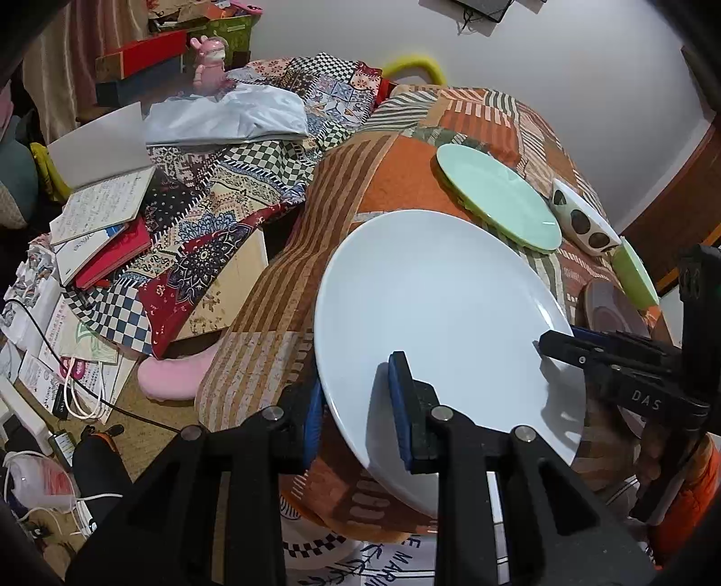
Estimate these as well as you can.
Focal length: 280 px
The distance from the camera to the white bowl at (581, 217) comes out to 26 centimeters.
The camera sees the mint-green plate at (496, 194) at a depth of 29 centimeters.
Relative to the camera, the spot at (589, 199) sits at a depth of 48 centimeters.
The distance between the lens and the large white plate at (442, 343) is 15 centimeters.
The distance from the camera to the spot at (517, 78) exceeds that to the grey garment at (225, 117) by 59 centimeters.
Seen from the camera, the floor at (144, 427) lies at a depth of 23 centimeters.
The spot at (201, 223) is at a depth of 40 centimeters.
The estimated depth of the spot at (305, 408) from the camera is 8 centimeters.
